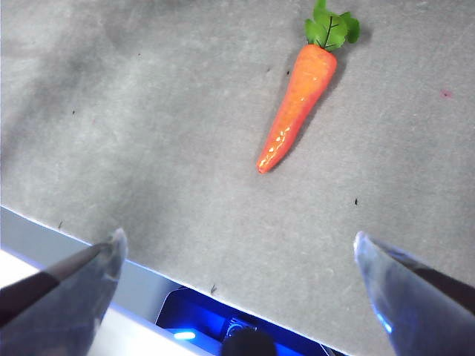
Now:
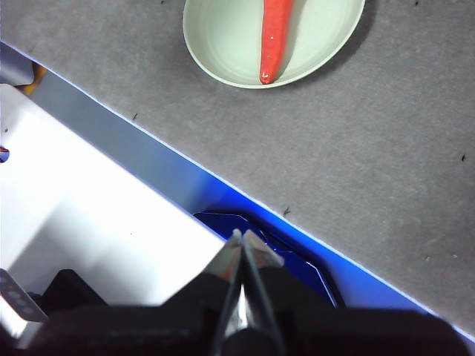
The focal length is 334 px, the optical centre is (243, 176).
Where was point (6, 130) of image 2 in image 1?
out of view
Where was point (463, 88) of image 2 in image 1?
[341, 139]
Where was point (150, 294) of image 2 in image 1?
out of view
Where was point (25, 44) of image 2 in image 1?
out of view
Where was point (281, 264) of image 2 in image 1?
on the gripper
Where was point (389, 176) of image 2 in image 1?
[297, 233]
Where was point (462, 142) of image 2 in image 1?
[351, 188]
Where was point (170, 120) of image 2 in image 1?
[93, 221]
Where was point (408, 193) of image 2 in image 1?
[316, 246]
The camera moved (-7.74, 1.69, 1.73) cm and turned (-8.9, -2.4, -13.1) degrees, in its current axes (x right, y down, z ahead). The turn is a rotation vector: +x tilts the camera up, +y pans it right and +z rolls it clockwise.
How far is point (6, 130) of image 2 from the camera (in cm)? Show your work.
Same point in image 1: out of view, so can't triangulate
Estimated depth ≈ 47.1 cm
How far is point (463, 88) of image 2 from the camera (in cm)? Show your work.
Same point in image 1: (341, 139)
Lens distortion: small
With the camera's turn undone = (341, 139) rotated by (8.9, 2.4, 13.1) degrees = (371, 111)
Shift in x = 371 - 463 = -92 px
Pixels from centre = 371 - 243 = 128 px
Depth = (focal length · move right - pixels from centre · move ahead) / shift = (334 · (-7.74) - 128 · 1.73) / (-92) = (-2585.16 - 221.44) / (-92) = -2806.6 / (-92) = 30.5 cm
